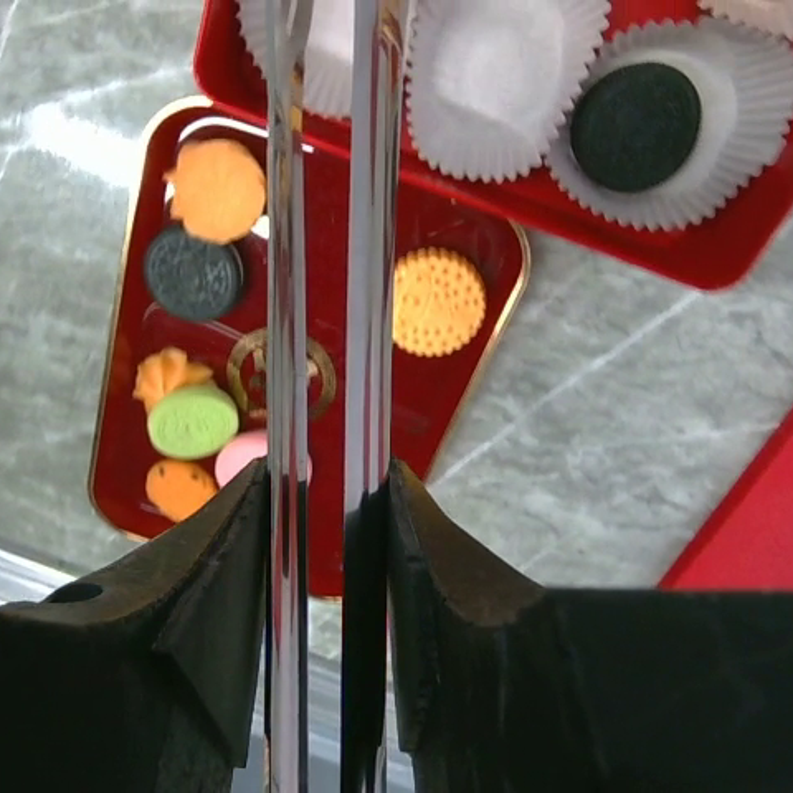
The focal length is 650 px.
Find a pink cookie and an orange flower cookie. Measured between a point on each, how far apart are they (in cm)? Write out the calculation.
Pink cookie: at (237, 446), depth ≈ 33.3 cm
Orange flower cookie: at (440, 289), depth ≈ 28.2 cm
Offset in the image plane ≈ 12.1 cm
Depth offset = 33.3 − 28.2 = 5.1 cm
Total distance = √(offset in the image plane² + depth offset²) = √(12.1² + 5.1²) = 13.1 cm
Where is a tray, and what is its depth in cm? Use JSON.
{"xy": [711, 255], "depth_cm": 23.0}
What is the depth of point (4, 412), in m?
0.360
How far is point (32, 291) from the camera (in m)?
0.321
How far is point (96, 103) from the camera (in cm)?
27.5
